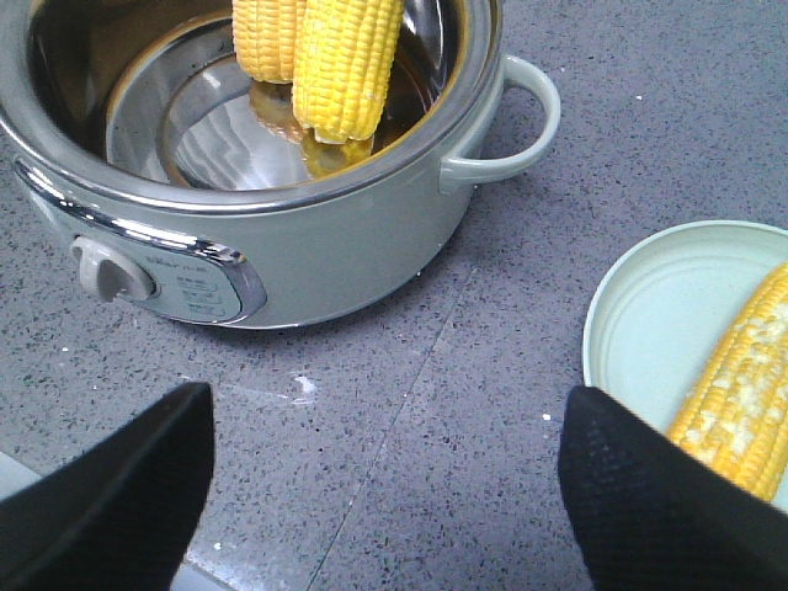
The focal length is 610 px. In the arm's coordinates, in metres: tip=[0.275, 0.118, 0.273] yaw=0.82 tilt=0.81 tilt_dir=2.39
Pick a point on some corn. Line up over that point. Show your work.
Corn: pixel (346, 46)
Going straight down, the gripper lands at: (386, 512)
Offset right in the picture ≈ -0.025 m
Offset up in the picture ≈ 0.210 m
Picture right, in the arm's axes = (cos(yaw), sin(yaw)) = (cos(0.82), sin(0.82)) = (0.682, 0.731)
Picture up, in the arm's axes = (-sin(yaw), cos(yaw)) = (-0.731, 0.682)
Move = offset right × picture right + offset up × picture up = -0.025 × (0.682, 0.731) + 0.210 × (-0.731, 0.682) = (-0.171, 0.125) m
New position = tip + move = (0.275, 0.118) + (-0.171, 0.125) = (0.104, 0.243) m
Length of the move = √((-0.171)² + 0.125²) = 0.212 m
Lined up before the move (within 0.02 m)? 0.212 ≥ 0.02, so no
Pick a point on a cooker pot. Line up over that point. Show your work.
Cooker pot: pixel (192, 212)
Going straight down, the gripper lands at: (386, 512)
Offset right in the picture ≈ -0.078 m
Offset up in the picture ≈ 0.098 m
Picture right, in the arm's axes = (cos(yaw), sin(yaw)) = (cos(0.82), sin(0.82)) = (0.682, 0.731)
Picture up, in the arm's axes = (-sin(yaw), cos(yaw)) = (-0.731, 0.682)
Move = offset right × picture right + offset up × picture up = -0.078 × (0.682, 0.731) + 0.098 × (-0.731, 0.682) = (-0.125, 0.010) m
New position = tip + move = (0.275, 0.118) + (-0.125, 0.010) = (0.150, 0.128) m
Length of the move = √((-0.125)² + 0.010²) = 0.125 m
Lined up before the move (within 0.02 m)? 0.125 ≥ 0.02, so no
